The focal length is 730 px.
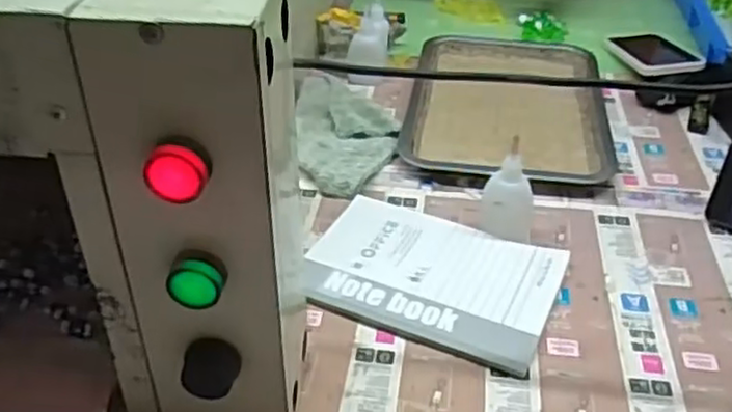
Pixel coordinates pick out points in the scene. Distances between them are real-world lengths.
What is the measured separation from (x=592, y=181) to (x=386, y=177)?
7.70 inches

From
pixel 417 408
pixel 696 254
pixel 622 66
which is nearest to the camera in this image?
pixel 417 408

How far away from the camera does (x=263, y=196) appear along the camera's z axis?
1.131 feet

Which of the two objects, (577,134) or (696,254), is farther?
(577,134)

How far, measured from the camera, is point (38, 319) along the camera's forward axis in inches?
20.50

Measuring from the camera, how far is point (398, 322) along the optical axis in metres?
0.541

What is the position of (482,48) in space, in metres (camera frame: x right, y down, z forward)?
(0.146, -0.199, 0.910)

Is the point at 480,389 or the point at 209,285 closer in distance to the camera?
the point at 209,285

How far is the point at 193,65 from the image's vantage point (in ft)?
1.013

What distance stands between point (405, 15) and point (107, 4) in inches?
28.73

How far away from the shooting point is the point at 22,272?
54.8 cm

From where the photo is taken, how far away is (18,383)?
0.473 meters

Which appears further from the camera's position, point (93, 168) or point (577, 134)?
point (577, 134)

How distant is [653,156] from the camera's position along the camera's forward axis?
73.4 cm

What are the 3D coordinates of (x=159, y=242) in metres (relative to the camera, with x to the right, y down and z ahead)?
(-0.106, 0.018, 0.373)

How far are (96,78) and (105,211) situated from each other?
0.243 ft

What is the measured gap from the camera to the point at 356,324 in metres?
0.544

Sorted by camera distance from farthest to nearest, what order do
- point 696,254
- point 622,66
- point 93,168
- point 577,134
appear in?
point 622,66 > point 577,134 > point 696,254 > point 93,168

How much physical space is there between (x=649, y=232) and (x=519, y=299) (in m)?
0.159

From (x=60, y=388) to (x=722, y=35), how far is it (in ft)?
2.550

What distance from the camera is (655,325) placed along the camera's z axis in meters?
0.548

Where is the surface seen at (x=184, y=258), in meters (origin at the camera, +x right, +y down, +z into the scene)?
(-0.092, 0.027, 0.367)

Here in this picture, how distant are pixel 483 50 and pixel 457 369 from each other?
0.511 metres
